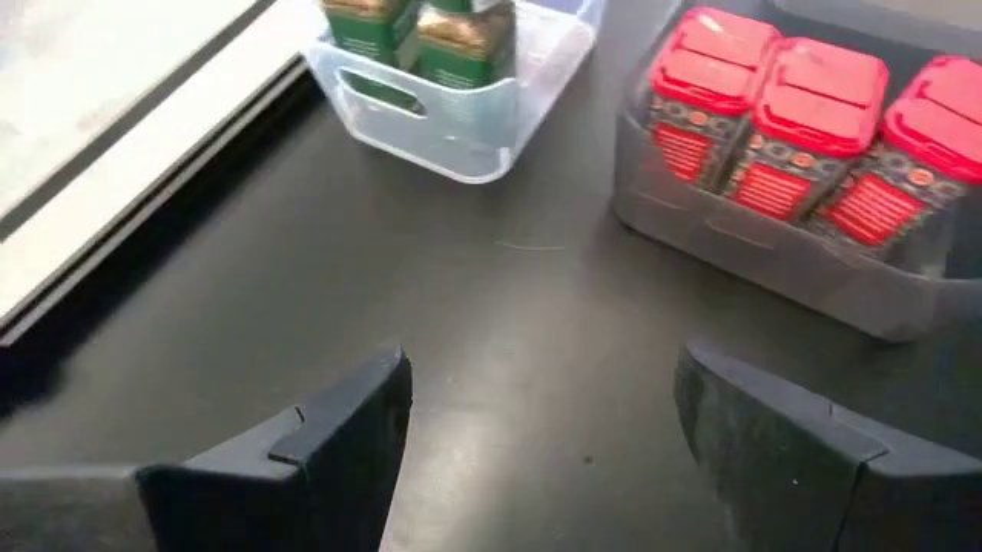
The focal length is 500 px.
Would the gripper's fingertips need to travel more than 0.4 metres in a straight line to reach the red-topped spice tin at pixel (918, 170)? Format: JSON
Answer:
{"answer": false}
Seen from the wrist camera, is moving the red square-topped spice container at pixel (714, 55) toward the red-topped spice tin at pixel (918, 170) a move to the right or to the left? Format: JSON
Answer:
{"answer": "right"}
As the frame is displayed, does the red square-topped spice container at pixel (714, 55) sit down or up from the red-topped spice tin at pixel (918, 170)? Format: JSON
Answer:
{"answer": "up"}
